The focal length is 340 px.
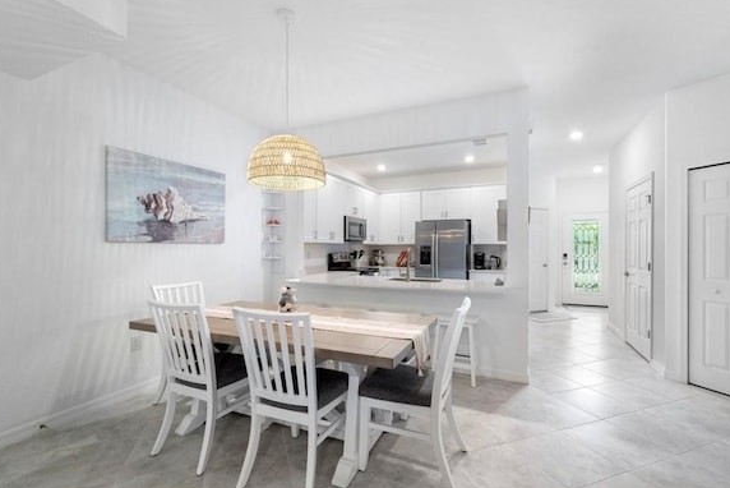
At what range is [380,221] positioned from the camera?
6559 mm

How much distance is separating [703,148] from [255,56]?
12.9 feet

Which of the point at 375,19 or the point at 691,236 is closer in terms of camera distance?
the point at 375,19

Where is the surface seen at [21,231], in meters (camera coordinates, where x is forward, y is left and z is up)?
(2.29, 2.25, 0.08)

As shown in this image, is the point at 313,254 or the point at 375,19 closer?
the point at 375,19

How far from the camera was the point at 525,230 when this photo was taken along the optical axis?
3.18 m

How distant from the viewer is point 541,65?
2.87m

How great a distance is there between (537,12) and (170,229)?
3.34 m

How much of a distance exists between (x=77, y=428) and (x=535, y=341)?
4.79 m

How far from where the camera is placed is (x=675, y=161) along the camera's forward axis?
10.6 ft

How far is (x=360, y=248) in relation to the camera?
21.4ft

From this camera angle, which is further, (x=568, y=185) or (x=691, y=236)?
(x=568, y=185)

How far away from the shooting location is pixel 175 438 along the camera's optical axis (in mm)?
2234

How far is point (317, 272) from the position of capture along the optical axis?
17.6 feet

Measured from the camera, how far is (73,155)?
2.56m

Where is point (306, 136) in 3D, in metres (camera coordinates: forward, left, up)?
(4.30, 0.71, 1.32)

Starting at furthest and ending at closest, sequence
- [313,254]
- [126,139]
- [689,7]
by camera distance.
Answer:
[313,254], [126,139], [689,7]

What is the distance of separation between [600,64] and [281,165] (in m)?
2.74

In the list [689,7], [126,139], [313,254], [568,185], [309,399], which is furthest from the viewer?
[568,185]

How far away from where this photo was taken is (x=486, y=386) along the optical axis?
10.1 ft

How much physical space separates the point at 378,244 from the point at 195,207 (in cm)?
374

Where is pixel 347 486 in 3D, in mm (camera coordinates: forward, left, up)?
(1760, 89, -1262)

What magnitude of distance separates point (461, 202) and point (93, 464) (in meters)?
5.49
